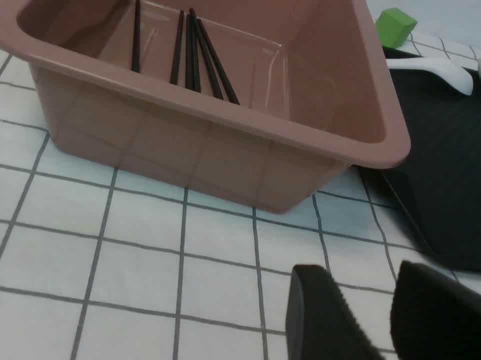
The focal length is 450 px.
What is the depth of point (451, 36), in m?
0.617
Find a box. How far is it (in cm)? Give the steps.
Location: (213, 145)
Edge pixels: (42, 106), (399, 106)
Apparent size = 399 − 42 = 357 px
True size ≈ 19.7 cm
Depth = focal length × true size ÷ apparent size = 450 × 19.7 ÷ 357 = 24.8 cm
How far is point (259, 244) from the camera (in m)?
0.274
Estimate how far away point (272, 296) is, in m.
0.249
